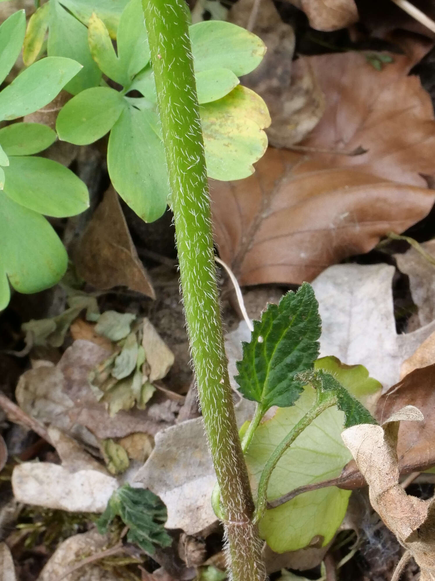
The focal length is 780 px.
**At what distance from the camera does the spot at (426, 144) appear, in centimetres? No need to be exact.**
20 cm

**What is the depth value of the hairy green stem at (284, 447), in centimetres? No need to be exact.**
14 cm

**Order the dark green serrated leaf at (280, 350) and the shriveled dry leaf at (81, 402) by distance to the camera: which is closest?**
The dark green serrated leaf

